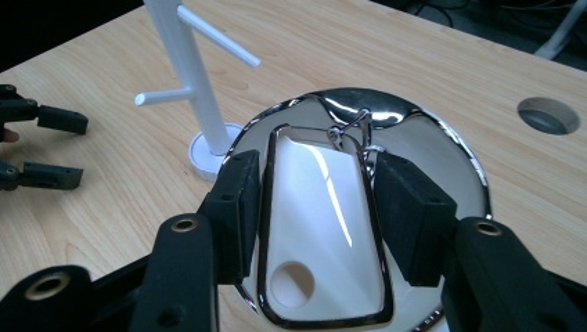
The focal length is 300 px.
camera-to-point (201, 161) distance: 26 centimeters
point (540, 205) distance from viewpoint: 23 centimeters
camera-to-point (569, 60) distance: 122 centimeters
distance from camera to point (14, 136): 30 centimeters
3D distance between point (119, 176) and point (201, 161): 8 centimeters
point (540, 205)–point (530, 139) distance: 7 centimeters
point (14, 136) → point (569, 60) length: 173 centimeters
